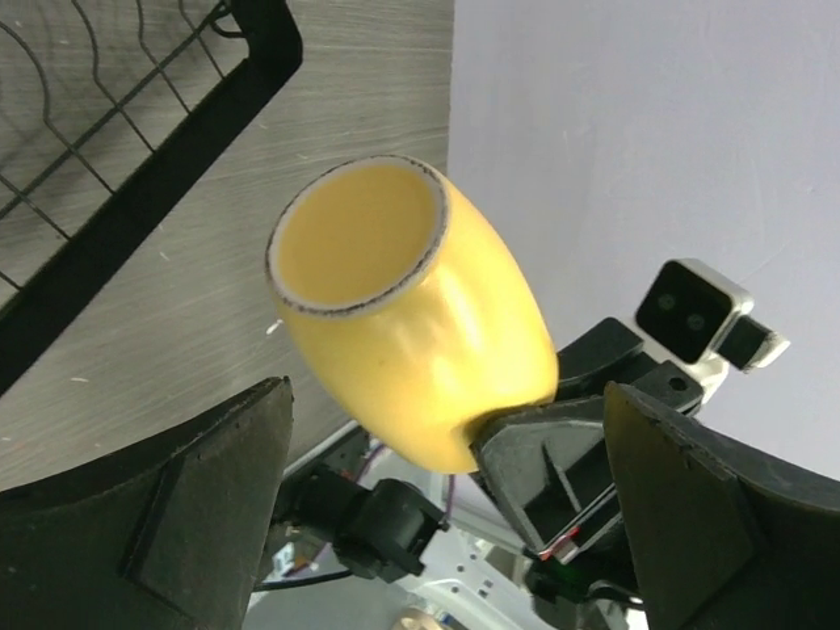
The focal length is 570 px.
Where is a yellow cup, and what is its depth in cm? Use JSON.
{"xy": [403, 295], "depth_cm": 14.4}
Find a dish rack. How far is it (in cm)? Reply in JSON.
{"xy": [12, 337], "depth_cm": 27.4}
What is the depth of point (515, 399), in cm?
18.7
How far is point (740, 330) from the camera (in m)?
0.271
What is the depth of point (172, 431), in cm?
10.2
